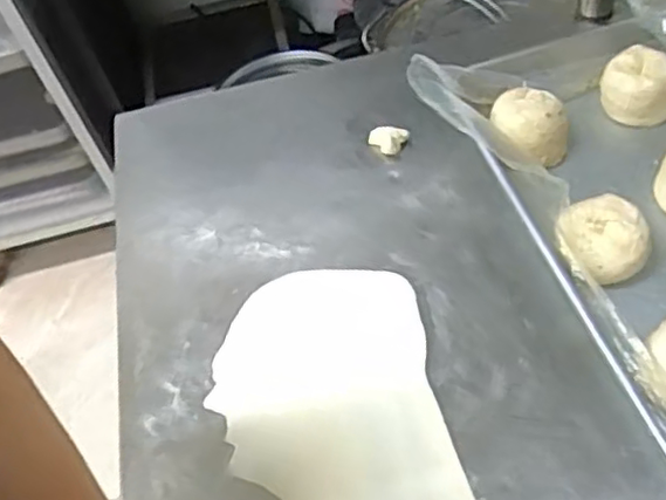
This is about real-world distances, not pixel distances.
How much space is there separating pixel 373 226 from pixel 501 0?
100.6cm

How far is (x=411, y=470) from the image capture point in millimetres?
478

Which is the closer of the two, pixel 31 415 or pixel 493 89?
pixel 31 415

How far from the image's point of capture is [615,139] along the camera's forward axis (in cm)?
68.4

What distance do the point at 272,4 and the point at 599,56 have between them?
1.462m

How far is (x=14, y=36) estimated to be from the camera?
1.460m

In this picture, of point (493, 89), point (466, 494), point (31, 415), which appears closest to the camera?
point (31, 415)

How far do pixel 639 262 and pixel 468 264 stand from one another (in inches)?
5.39

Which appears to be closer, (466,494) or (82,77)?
(466,494)

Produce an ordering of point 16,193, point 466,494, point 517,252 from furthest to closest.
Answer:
point 16,193
point 517,252
point 466,494

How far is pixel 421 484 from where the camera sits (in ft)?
1.547

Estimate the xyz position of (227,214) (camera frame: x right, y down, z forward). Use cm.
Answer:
(-9.5, -3.2, 69.6)

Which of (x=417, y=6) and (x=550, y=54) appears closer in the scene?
(x=550, y=54)

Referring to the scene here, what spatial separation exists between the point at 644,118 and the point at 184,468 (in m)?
0.482

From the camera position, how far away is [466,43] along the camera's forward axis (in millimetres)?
1040

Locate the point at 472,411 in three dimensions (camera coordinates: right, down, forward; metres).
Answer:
(0.099, 0.114, 0.507)

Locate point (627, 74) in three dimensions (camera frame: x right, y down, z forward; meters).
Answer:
(0.262, -0.156, 0.632)

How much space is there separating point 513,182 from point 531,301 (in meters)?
0.102

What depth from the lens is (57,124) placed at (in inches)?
62.22

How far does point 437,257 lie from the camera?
2.011 ft

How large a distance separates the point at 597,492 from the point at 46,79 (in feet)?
4.559

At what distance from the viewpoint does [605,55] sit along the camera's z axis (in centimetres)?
68.0

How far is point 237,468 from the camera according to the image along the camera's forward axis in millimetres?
513
